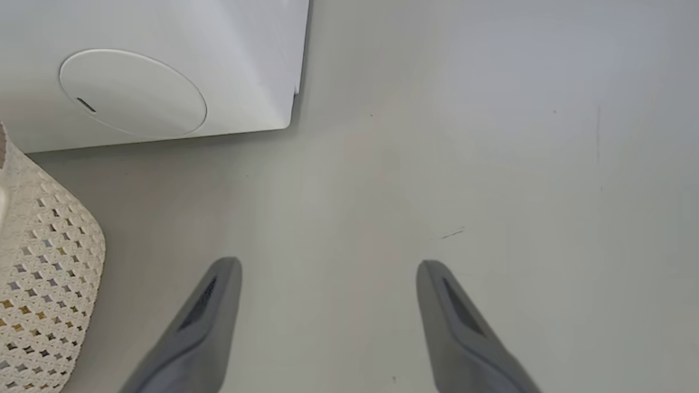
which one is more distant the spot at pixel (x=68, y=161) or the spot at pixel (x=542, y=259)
The spot at pixel (x=68, y=161).
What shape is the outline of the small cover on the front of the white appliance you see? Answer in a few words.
Round, slightly oval from here
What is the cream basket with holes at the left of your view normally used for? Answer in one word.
Storage
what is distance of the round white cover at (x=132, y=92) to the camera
31.9cm.
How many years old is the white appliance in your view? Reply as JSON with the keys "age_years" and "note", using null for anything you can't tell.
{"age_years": null, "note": "The appliance's age can't be told from the photo."}
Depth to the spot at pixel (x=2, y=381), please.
25.7cm.
